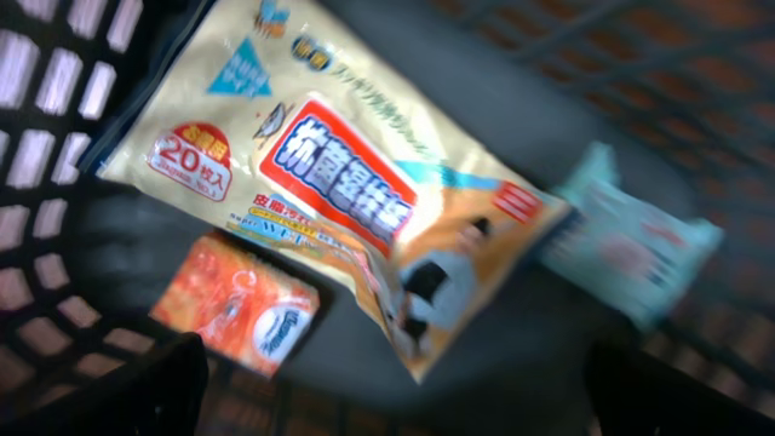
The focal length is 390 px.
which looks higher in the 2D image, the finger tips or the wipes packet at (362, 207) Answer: the wipes packet at (362, 207)
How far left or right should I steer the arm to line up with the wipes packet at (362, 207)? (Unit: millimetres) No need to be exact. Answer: left by 13 mm
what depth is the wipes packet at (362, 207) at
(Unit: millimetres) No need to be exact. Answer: 202 mm
